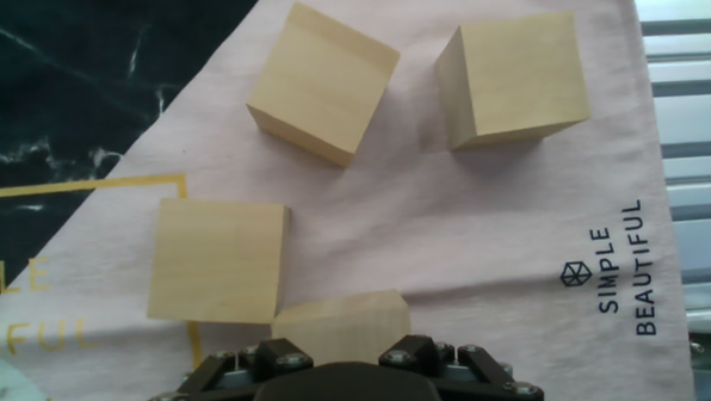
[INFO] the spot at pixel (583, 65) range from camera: 34 centimetres
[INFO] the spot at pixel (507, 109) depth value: 28 centimetres
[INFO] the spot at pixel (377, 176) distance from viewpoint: 33 centimetres
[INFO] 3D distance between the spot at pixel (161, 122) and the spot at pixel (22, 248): 11 centimetres
